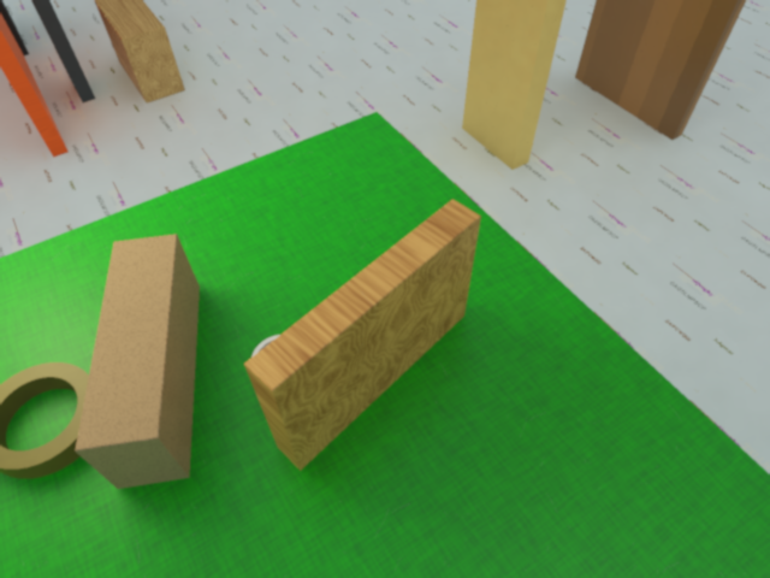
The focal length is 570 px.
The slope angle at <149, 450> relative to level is 90°.
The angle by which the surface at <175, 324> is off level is 89°.
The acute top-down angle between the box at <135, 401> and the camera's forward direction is 8°.
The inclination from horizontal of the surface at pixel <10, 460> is 0°.
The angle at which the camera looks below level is 52°.
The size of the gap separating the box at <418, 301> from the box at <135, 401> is 8.1 cm.
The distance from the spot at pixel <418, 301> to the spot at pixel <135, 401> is 25.3 cm.
